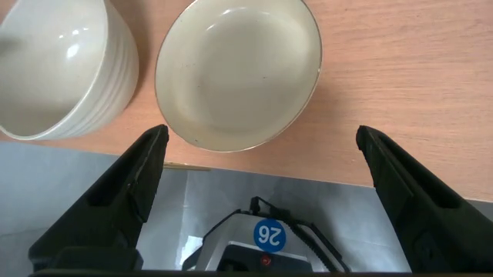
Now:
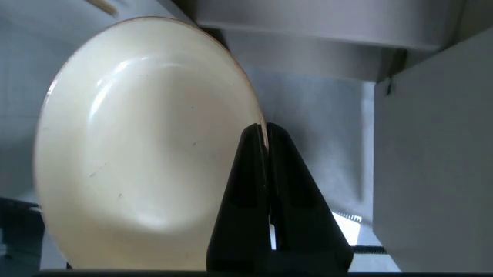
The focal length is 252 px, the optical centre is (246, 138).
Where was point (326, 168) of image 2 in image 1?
[374, 249]
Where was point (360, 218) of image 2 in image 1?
out of view
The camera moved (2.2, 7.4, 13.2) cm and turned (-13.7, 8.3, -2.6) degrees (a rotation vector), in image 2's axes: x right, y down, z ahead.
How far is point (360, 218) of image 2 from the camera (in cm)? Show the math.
Same point in image 1: out of view, so can't triangulate
Estimated depth: about 80.8 cm
